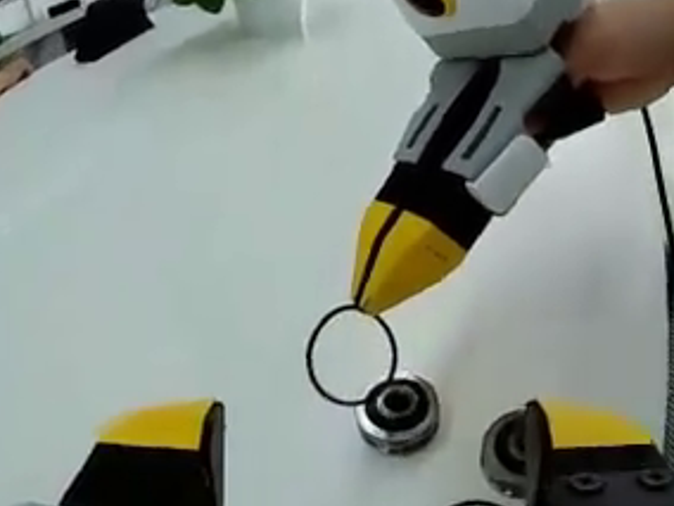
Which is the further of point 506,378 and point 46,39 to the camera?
point 46,39

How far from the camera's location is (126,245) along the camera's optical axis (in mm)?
401

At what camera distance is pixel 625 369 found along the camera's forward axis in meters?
0.24

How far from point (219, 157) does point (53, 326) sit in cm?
23.8

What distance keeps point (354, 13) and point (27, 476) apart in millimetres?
860

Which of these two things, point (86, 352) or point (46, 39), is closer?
point (86, 352)

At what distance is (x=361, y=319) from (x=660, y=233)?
223mm

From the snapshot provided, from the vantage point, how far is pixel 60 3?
196.0 cm

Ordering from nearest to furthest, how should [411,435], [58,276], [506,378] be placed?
[411,435] < [506,378] < [58,276]

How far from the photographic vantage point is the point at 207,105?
601mm

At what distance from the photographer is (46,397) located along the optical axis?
0.947 ft

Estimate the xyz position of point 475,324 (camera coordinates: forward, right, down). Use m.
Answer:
(0.290, 0.081, 0.044)

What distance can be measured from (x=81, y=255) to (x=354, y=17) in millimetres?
637

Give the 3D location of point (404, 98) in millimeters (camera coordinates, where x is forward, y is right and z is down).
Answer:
(533, 73, -170)

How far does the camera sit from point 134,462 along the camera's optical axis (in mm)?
88

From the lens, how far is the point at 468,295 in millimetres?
307

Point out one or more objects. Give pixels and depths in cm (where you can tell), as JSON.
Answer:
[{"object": "ring", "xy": [352, 355]}, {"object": "wheel", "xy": [399, 414], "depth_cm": 23.1}]

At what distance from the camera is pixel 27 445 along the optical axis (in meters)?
0.26
